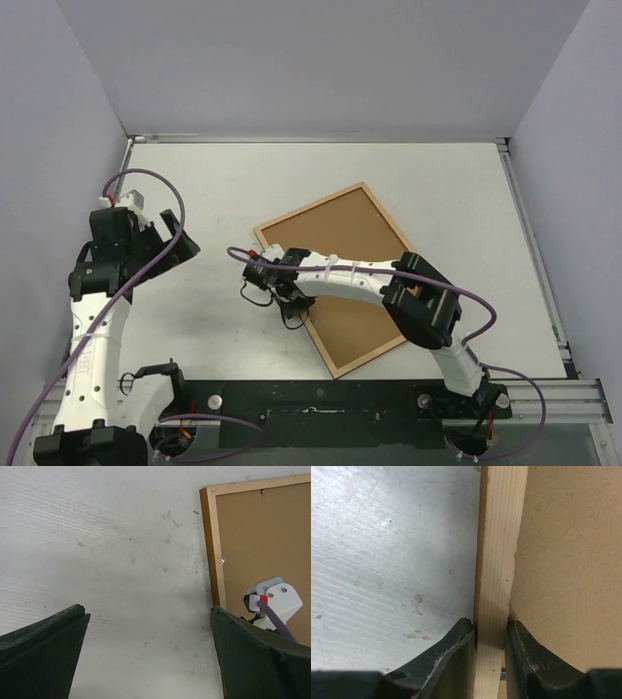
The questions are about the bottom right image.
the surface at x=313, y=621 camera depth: 15 centimetres
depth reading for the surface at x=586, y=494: 12 centimetres
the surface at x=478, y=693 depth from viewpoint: 16 centimetres
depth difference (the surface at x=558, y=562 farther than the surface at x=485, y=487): 3 centimetres
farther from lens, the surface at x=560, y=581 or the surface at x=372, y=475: The surface at x=560, y=581
